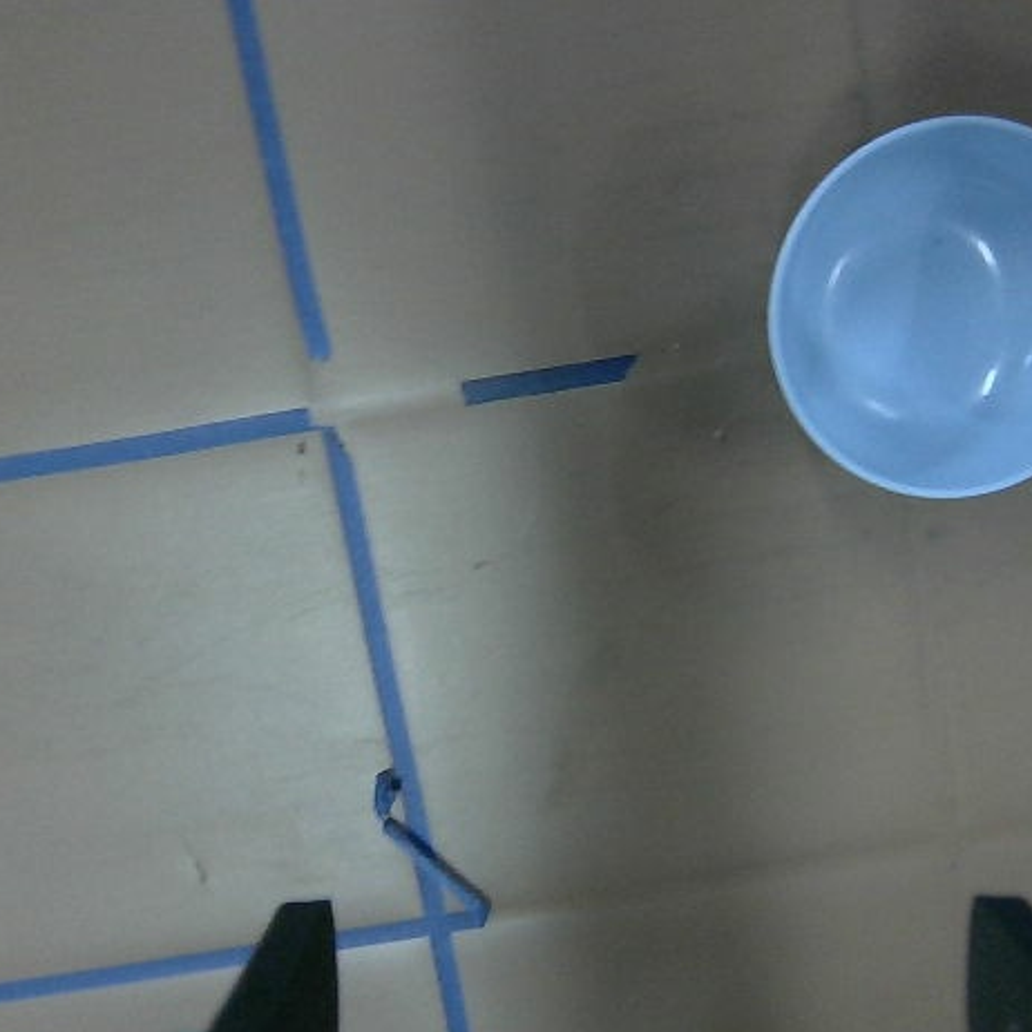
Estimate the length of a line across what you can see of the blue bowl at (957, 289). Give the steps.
Real span: about 13.8 cm
Edges: (954, 117), (954, 497)
Span in pixels = 497 - 117 = 380 px
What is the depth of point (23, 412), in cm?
43.0
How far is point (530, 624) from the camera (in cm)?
45.3
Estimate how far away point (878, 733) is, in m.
0.468
